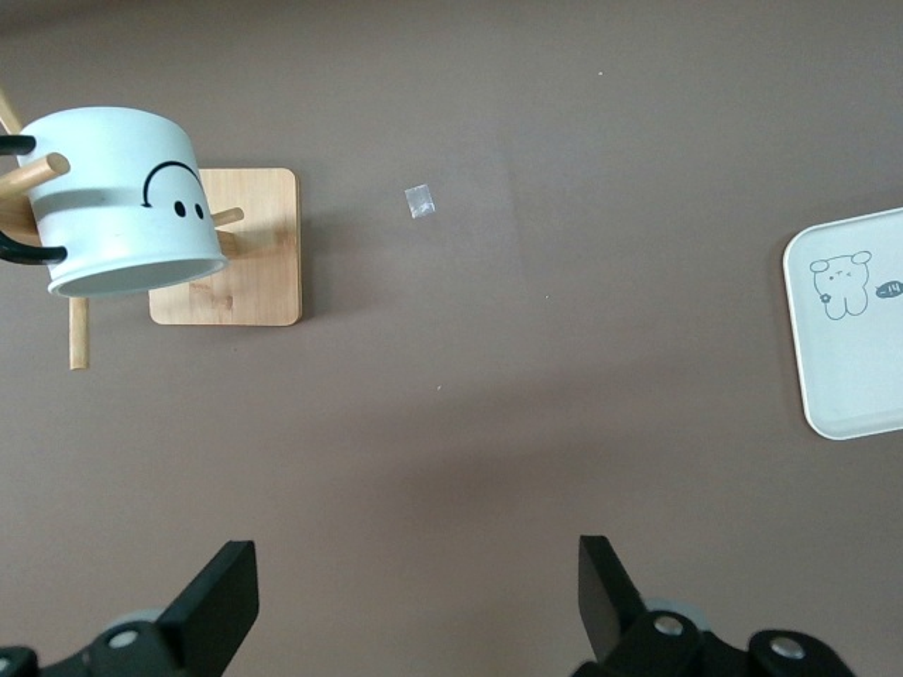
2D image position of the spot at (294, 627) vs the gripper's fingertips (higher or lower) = lower
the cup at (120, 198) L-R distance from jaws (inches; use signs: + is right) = -7
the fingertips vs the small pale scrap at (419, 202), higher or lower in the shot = lower
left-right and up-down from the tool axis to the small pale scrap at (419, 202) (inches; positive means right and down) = (-1, -7)
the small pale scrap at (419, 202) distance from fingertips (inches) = 18
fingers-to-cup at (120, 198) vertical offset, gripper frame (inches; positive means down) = -5
